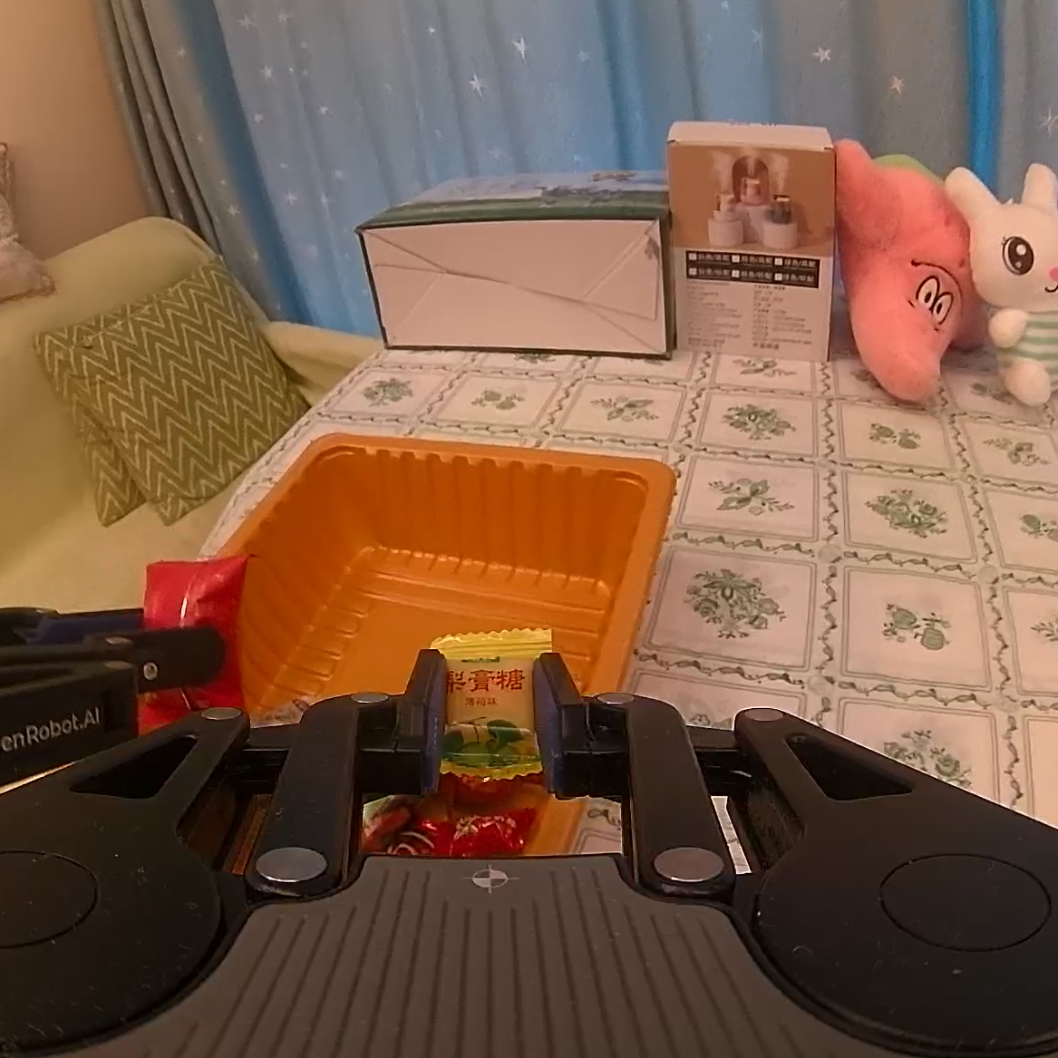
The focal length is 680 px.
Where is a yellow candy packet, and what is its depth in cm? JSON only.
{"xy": [488, 741], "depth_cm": 12.9}
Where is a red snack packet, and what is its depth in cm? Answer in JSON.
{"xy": [200, 593], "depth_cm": 21.5}
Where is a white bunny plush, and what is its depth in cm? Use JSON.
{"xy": [1022, 245], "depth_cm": 36.1}
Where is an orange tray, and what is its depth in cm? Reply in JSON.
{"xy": [387, 544], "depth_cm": 41.2}
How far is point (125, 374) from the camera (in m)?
1.033
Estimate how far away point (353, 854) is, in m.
0.062
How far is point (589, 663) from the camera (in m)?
0.321
